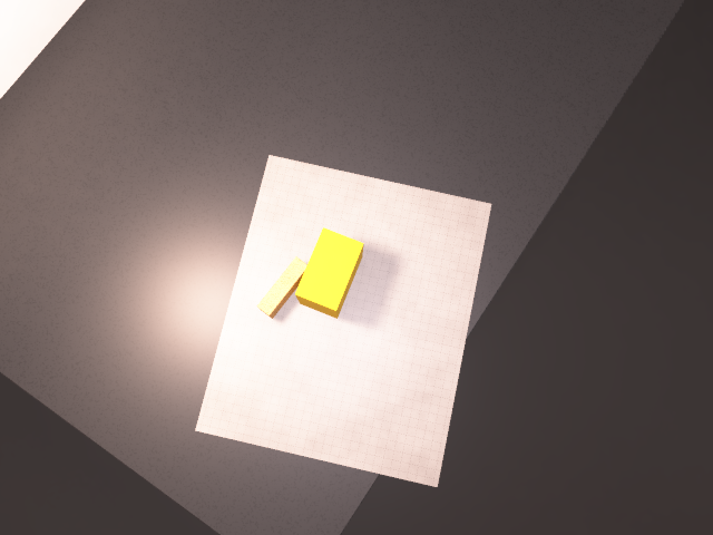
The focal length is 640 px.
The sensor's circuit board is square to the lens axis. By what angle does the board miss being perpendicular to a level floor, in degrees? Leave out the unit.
79
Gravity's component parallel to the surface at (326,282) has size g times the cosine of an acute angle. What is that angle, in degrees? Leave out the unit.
90
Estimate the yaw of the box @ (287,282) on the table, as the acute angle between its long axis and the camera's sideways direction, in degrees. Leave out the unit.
53
